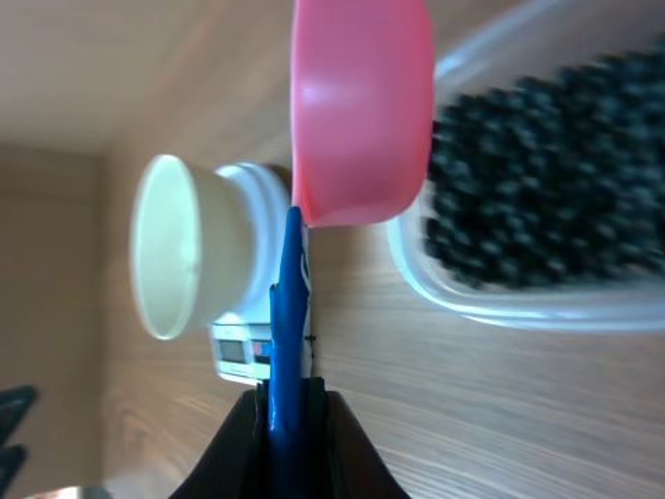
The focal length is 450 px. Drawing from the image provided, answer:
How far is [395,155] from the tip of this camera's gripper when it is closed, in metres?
0.064

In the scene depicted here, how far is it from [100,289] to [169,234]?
2.306ft

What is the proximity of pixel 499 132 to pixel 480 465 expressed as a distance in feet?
0.622

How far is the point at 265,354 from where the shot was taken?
417mm

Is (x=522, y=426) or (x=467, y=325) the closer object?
(x=522, y=426)

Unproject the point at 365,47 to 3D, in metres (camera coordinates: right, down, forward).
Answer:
(0.007, -0.047, 0.105)

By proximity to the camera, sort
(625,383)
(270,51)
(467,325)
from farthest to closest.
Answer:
(270,51)
(467,325)
(625,383)

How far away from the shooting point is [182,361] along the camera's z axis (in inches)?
24.56

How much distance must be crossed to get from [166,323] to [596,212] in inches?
14.38

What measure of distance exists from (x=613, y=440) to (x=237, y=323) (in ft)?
1.066

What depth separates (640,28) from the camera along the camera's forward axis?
0.212 m

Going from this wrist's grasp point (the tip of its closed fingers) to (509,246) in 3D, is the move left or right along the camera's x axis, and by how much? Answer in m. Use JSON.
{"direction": "right", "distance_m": 0.082}

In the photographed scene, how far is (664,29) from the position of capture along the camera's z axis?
204mm

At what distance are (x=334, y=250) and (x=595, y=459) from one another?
217 mm

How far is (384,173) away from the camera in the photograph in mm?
112

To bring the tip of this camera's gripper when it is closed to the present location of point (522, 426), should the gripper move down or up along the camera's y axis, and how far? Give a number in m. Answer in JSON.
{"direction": "down", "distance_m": 0.060}

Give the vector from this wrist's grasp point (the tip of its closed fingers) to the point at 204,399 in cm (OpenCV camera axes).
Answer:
(-15.8, 15.9, 47.3)

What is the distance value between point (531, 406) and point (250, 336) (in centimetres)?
26.3

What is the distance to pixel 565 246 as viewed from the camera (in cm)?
18.5

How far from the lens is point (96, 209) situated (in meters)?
1.069

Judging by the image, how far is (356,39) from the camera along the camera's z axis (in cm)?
10.6

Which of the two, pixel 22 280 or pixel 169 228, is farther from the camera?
pixel 22 280

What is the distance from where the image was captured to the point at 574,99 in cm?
18.9

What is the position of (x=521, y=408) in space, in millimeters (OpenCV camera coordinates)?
(101, 86, 251)

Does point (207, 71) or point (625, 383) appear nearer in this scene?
point (625, 383)

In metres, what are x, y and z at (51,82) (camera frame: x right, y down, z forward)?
(-0.478, -0.285, 0.722)

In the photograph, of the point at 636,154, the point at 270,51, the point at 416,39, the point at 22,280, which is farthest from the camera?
the point at 22,280
